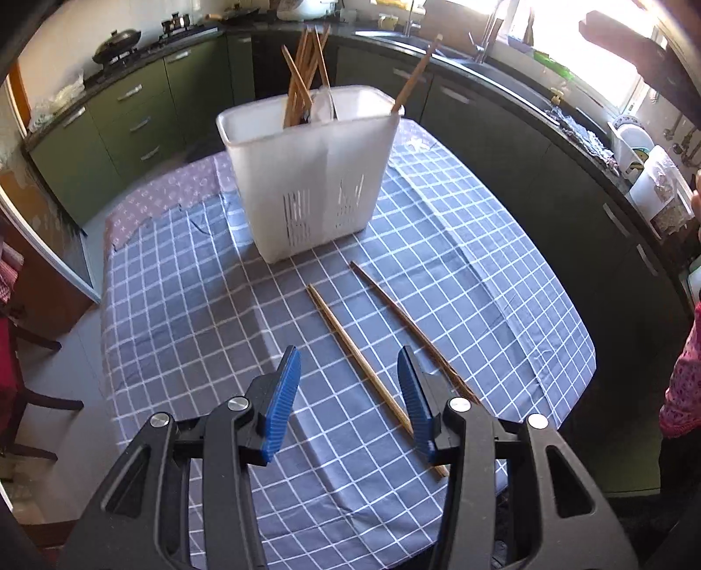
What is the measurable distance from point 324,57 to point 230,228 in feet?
3.142

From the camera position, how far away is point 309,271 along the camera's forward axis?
28.6 cm

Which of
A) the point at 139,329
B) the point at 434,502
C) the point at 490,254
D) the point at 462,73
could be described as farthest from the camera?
the point at 462,73

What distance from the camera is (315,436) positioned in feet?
0.693

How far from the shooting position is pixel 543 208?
0.655 meters

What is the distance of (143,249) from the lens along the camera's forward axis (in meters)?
0.278

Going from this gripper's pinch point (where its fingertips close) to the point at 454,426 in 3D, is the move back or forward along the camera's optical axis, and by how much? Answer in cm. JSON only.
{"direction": "back", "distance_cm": 6.0}

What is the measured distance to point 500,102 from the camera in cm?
53.2

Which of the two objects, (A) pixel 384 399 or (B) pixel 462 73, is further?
(B) pixel 462 73

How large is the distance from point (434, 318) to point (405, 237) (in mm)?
106

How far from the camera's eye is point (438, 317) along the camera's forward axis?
276 millimetres

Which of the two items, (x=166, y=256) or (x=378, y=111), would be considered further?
(x=166, y=256)

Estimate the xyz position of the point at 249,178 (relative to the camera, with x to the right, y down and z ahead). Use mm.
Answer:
(-71, -77, 173)

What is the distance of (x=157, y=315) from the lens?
0.797 feet

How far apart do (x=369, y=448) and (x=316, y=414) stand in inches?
2.25

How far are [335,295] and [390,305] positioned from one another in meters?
0.057

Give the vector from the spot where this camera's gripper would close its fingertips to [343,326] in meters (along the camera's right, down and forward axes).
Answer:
(-0.004, 0.004, 0.131)

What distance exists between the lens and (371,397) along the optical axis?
23.3 cm

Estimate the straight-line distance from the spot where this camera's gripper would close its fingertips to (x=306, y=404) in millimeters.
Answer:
122

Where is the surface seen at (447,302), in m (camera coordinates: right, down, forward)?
(0.111, 0.017, 0.286)

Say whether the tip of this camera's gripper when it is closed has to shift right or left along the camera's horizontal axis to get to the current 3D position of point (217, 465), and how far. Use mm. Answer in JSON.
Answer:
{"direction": "left", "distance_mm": 33}

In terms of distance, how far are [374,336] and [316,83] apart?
1132mm

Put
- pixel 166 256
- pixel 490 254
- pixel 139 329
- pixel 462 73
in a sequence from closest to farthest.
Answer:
pixel 139 329 → pixel 166 256 → pixel 490 254 → pixel 462 73

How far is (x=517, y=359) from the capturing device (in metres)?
0.261

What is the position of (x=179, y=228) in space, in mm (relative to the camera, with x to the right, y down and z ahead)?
(-220, -77, 297)

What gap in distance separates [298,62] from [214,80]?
5.312 ft
